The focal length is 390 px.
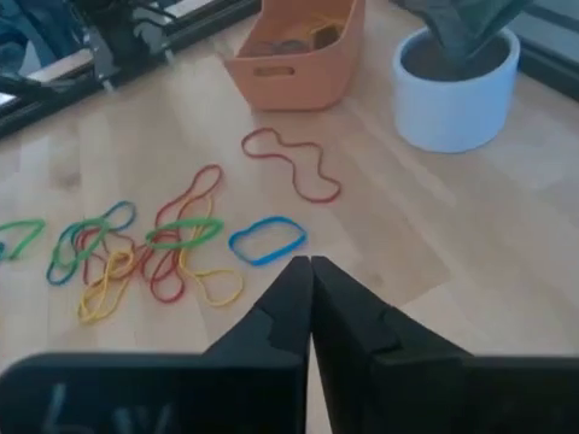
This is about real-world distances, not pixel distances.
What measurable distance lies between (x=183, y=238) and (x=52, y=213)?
0.195 m

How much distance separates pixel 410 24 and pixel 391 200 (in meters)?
0.284

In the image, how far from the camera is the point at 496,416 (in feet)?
0.119

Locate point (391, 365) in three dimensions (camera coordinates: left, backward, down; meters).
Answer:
(-0.015, -0.057, 0.021)

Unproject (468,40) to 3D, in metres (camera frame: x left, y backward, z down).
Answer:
(-0.132, -0.293, -0.131)

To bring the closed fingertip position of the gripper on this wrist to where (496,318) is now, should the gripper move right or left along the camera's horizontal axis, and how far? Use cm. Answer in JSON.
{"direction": "right", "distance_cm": 13.3}

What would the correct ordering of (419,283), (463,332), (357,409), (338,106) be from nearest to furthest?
(357,409)
(463,332)
(419,283)
(338,106)

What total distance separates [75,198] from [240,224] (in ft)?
0.754

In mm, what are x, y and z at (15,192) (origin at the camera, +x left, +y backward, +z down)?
(363, -497, -33)

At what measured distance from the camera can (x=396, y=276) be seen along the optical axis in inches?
11.89

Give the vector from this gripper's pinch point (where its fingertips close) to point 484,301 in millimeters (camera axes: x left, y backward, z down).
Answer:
(-129, -166, 41)

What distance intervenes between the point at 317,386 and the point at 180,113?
385mm

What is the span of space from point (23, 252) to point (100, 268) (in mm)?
118

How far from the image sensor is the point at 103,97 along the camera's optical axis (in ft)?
1.940

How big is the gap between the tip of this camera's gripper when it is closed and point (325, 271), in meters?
0.015

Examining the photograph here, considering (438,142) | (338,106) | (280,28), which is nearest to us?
(438,142)

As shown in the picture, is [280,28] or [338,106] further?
[280,28]

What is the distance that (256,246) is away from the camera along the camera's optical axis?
351mm

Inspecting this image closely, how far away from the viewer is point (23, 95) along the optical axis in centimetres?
57.0

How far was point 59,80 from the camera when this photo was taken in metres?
0.613

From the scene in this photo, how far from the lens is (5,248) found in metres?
0.433

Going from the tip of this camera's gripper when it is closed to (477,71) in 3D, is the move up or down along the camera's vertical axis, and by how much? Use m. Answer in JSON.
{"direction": "up", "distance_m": 0.136}

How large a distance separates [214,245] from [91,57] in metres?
0.497

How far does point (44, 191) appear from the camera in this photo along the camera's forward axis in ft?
1.585

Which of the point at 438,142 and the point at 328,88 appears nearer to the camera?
the point at 438,142

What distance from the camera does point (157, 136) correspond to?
19.38 inches

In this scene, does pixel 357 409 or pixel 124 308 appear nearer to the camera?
pixel 357 409
